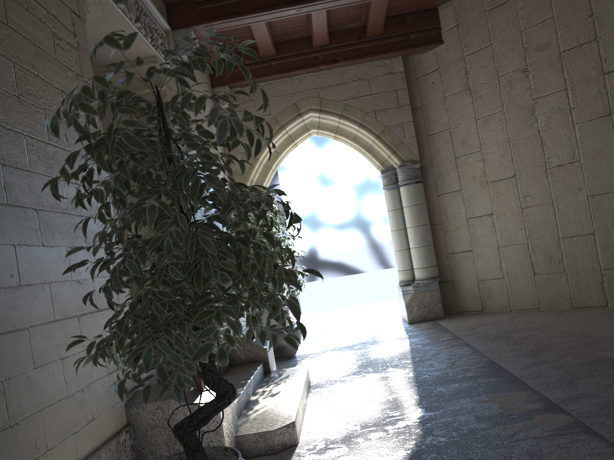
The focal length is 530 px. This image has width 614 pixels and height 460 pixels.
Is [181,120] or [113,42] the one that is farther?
[181,120]

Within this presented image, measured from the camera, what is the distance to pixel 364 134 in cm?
596

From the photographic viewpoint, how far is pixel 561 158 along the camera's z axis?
4968 millimetres

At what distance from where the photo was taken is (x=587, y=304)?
4.95 metres

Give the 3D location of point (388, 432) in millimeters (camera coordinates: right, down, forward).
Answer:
(390, 855, 2549)

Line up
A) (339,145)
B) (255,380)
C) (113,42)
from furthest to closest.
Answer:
(339,145) → (255,380) → (113,42)

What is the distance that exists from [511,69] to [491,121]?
516 millimetres

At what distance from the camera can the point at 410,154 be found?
5.87m

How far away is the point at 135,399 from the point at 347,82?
4520 millimetres

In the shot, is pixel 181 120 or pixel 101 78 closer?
pixel 101 78

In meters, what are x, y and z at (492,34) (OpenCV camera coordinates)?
(1.86, -2.21, 5.31)

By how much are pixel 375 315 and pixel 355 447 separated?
4.72m

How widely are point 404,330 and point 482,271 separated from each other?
110 centimetres

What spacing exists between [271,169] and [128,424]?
4.18 m

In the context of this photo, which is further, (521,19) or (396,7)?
(396,7)

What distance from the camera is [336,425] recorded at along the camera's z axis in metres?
2.79

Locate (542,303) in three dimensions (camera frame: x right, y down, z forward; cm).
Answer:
(234, 49, 526)

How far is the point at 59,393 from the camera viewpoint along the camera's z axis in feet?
6.09

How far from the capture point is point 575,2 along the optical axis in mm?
4725

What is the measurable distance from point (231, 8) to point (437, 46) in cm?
249

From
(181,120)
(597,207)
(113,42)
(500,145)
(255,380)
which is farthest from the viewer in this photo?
(500,145)

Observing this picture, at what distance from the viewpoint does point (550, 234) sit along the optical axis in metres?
5.12

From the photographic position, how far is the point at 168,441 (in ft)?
7.66
